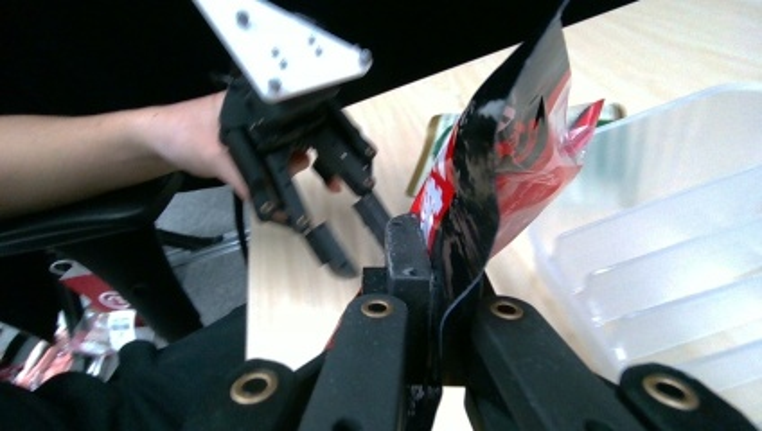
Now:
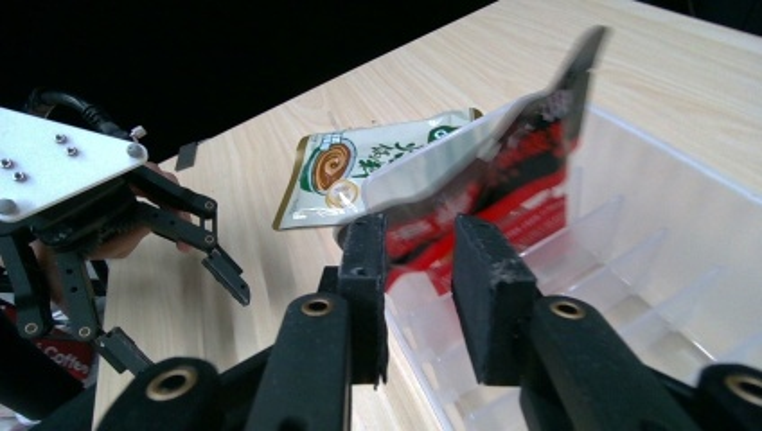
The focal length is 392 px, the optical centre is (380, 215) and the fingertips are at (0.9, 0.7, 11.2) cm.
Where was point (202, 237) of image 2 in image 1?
[363, 179]
